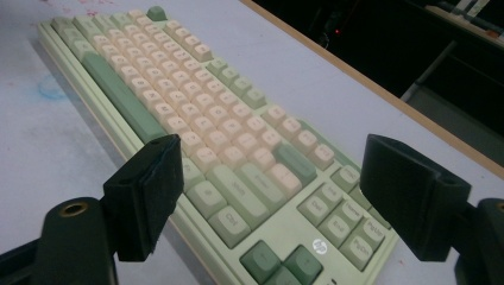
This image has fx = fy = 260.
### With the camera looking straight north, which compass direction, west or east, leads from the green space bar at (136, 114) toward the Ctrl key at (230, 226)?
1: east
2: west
1

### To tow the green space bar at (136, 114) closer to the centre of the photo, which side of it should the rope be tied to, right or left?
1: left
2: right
2

